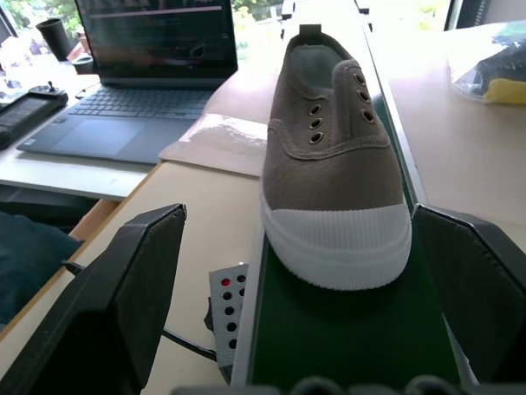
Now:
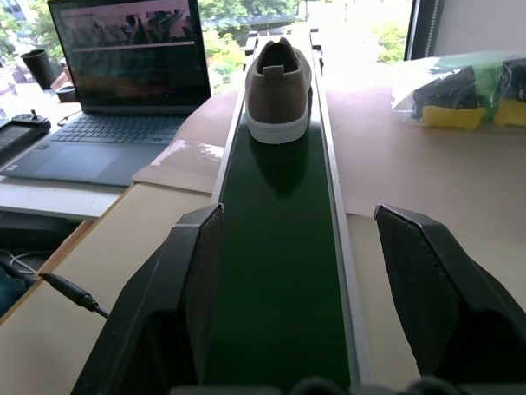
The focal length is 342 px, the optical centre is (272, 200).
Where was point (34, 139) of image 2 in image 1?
[51, 112]
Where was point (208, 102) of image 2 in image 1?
[238, 74]
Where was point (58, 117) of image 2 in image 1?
[76, 89]
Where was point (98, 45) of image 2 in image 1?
[117, 11]
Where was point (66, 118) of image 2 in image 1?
[84, 90]
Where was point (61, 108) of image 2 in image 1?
[79, 80]
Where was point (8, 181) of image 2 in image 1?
[25, 156]
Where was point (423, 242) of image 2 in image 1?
on the gripper
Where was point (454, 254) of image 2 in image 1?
on the gripper
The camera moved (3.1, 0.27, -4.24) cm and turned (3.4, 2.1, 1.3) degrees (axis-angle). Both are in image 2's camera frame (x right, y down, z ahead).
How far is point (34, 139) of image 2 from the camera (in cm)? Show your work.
Match in image 1: (51, 112)
Lens distortion: small
Corrected for the turn = (51, 112) rotated by (-3.4, -2.1, -1.3) degrees = (34, 137)
Disparity in y = 137 - 139 = -2 px, too small to triangulate
Estimated depth ≈ 73.0 cm
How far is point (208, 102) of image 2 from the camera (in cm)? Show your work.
Match in image 1: (238, 74)
Lens distortion: small
Corrected for the turn = (238, 74) rotated by (-3.4, -2.1, -1.3) degrees = (223, 97)
Disparity in x = 223 - 208 = 15 px
Pixels from centre = 223 - 272 = -49 px
Depth = (focal length · move right - pixels from centre · move ahead) / disparity = (342 · 3.1 - (-49) · (-4.24)) / 15 = (1060.2 - 207.76) / 15 = 852.44 / 15 = 56.8 cm
